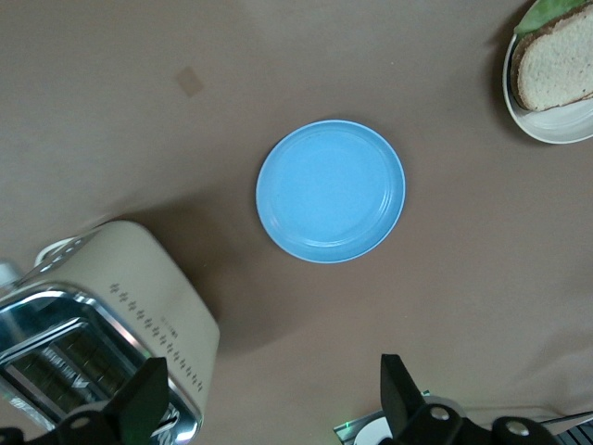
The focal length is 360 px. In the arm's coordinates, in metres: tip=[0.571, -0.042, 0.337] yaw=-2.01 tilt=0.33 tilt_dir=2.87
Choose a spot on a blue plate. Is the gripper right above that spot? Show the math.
Blue plate: pixel (330, 194)
Going straight down, the gripper lands at: (275, 171)
Offset right in the picture ≈ 0.073 m
Offset up in the picture ≈ -0.035 m
Picture right, in the arm's axes = (cos(yaw), sin(yaw)) = (cos(-2.01), sin(-2.01)) = (-0.425, -0.905)
Picture up, in the arm's axes = (-sin(yaw), cos(yaw)) = (0.905, -0.425)
Move = offset right · picture right + offset up · picture up = 0.073 · (-0.425, -0.905) + (-0.035) · (0.905, -0.425) = (-0.063, -0.051) m
New position = tip + move = (0.571, -0.042) + (-0.063, -0.051) = (0.508, -0.093) m
Length of the move = √((-0.063)² + (-0.051)²) = 0.081 m
Lined up (within 0.02 m)? 0.081 ≥ 0.02, so no
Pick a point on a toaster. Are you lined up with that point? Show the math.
Toaster: pixel (106, 303)
Going straight down, the gripper lands at: (275, 171)
Offset right in the picture ≈ -0.169 m
Offset up in the picture ≈ -0.082 m
Picture right, in the arm's axes = (cos(yaw), sin(yaw)) = (cos(-2.01), sin(-2.01)) = (-0.425, -0.905)
Picture up, in the arm's axes = (-sin(yaw), cos(yaw)) = (0.905, -0.425)
Move = offset right · picture right + offset up · picture up = -0.169 · (-0.425, -0.905) + (-0.082) · (0.905, -0.425) = (-0.002, 0.188) m
New position = tip + move = (0.571, -0.042) + (-0.002, 0.188) = (0.569, 0.146) m
Length of the move = √((-0.002)² + 0.188²) = 0.188 m
Lined up (within 0.02 m)? 0.188 ≥ 0.02, so no
